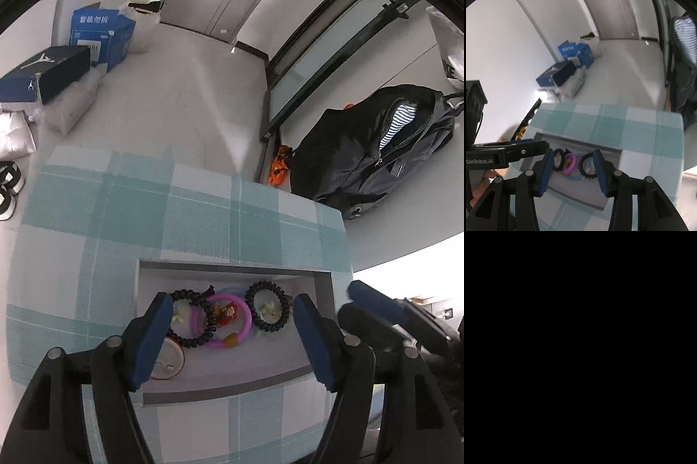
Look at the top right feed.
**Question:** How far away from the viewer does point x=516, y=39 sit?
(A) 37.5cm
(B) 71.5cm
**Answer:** (B)

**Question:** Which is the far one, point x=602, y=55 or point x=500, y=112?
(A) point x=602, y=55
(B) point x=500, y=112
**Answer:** (A)

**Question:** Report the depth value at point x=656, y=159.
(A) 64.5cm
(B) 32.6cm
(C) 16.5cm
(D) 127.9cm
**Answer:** (C)

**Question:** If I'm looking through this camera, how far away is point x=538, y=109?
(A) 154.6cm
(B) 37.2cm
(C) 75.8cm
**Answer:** (B)

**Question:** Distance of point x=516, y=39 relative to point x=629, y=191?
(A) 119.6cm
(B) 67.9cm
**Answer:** (A)

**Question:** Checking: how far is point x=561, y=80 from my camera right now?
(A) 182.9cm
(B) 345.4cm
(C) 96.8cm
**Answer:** (C)

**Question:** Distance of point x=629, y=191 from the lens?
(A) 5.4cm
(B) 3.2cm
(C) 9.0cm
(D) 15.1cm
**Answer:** (A)

